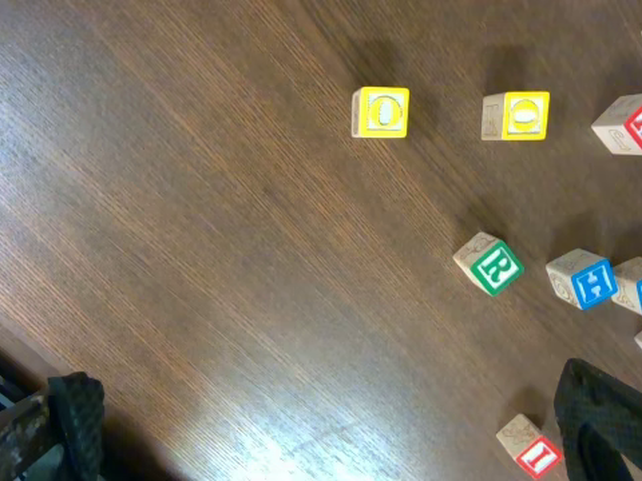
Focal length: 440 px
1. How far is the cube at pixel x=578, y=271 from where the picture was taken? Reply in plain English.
Close to 12.1 inches.
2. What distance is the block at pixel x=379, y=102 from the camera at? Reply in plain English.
10.6 inches or so.
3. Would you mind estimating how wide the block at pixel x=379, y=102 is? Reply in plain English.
It measures about 1.4 inches.
